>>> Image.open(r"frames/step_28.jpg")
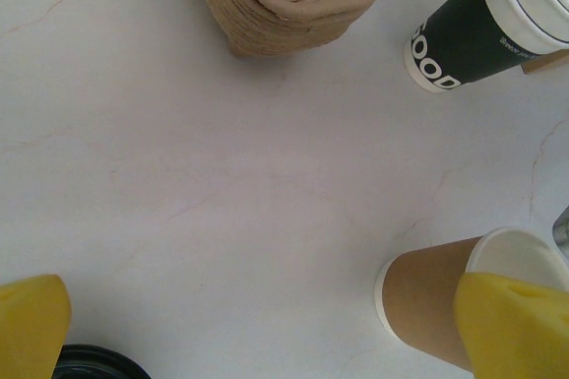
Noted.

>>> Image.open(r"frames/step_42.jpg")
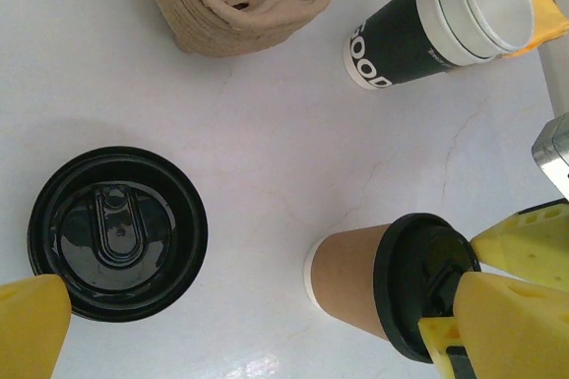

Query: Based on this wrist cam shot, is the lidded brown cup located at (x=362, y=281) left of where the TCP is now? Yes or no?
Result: no
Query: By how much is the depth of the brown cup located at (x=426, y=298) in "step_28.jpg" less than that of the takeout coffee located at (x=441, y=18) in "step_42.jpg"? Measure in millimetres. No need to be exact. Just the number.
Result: 45
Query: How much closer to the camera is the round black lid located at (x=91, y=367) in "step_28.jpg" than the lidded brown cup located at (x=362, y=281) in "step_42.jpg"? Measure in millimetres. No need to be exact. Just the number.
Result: 70
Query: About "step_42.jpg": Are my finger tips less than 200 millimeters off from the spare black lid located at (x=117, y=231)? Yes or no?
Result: yes
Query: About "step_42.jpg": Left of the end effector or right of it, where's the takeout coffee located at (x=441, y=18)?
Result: right
